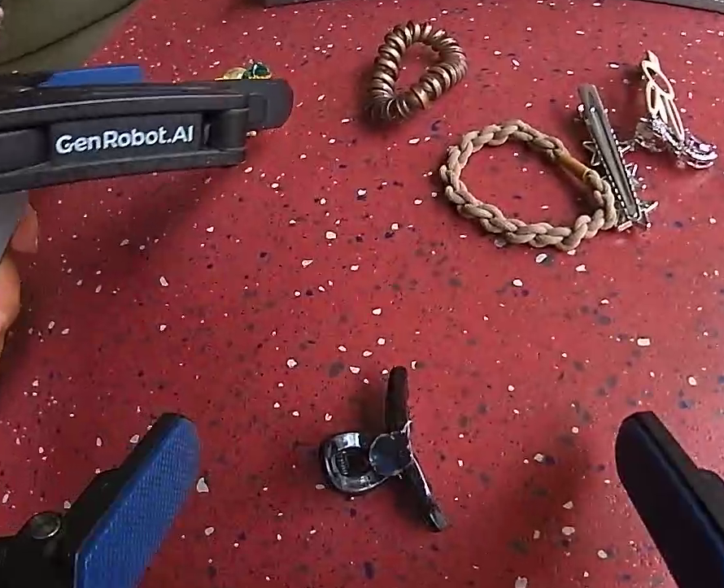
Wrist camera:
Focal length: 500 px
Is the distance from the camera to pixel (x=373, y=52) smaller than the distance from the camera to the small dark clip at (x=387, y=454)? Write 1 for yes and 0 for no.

0

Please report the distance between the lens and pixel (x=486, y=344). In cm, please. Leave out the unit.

14.2

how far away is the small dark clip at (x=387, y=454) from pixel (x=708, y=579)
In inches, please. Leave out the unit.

3.1

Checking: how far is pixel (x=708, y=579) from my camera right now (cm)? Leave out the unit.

5.9

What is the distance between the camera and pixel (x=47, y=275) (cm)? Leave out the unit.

20.6

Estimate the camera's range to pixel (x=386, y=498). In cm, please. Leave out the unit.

12.8

